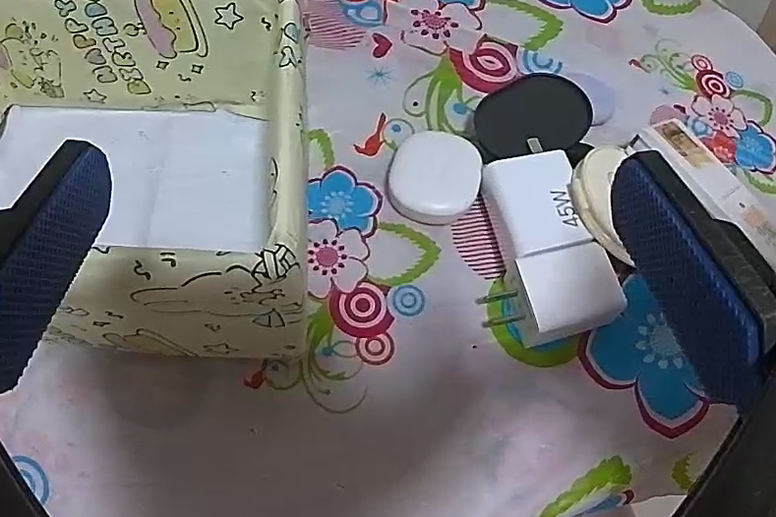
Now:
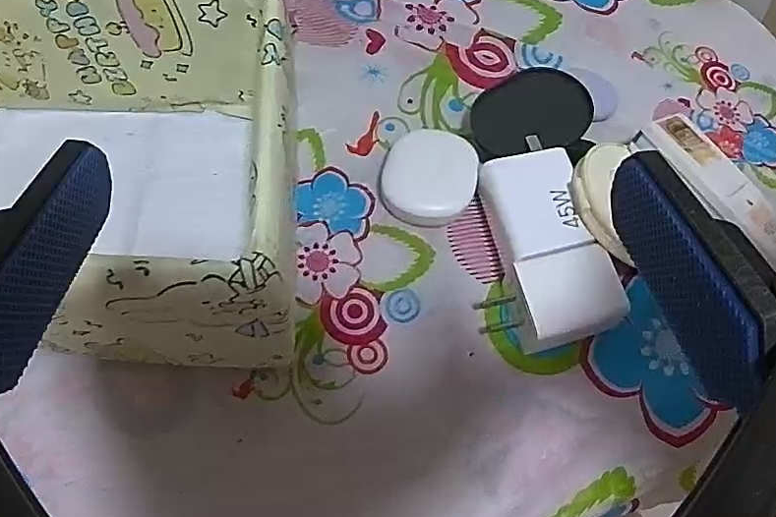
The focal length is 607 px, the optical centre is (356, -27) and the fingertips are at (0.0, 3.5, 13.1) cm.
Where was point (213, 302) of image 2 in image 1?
[235, 292]
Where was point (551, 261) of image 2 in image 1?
[551, 258]
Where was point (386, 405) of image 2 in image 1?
[391, 395]
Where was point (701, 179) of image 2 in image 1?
[697, 181]
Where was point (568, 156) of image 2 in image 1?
[568, 159]
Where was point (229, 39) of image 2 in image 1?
[244, 42]
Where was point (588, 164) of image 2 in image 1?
[587, 166]
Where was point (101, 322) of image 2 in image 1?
[122, 313]
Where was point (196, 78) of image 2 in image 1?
[209, 78]
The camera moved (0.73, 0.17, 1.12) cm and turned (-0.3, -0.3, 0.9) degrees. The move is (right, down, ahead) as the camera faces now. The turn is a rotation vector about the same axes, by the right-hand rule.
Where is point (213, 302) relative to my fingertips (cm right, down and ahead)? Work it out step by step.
In image 1: (235, 292)
Lens distortion: too large to triangulate
Depth ≈ 16.4 cm
Right of the camera ≈ -4.4 cm
Down from the camera ≈ 10.2 cm
Offset = (right, down, depth) − fingertips = (-4.4, 10.2, 16.4) − (0.0, 3.5, 13.1) = (-4.4, 6.7, 3.3) cm
If I closed now, would that point be between the fingertips? no
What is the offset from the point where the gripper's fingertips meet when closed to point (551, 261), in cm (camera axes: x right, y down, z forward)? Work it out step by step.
In image 1: (551, 258)
Lens distortion: too large to triangulate
Depth ≈ 23.2 cm
Right of the camera ≈ 8.5 cm
Down from the camera ≈ 12.5 cm
Offset = (right, down, depth) − fingertips = (8.5, 12.5, 23.2) − (0.0, 3.5, 13.1) = (8.5, 9.0, 10.1) cm
If I closed now, would that point be between the fingertips? no
